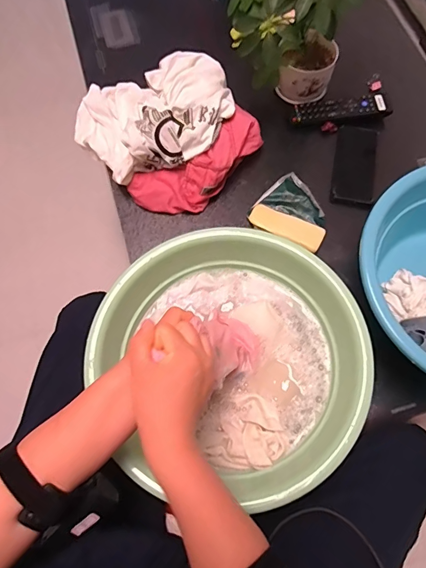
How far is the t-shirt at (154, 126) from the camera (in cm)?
70.0
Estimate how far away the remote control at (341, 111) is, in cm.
75.5
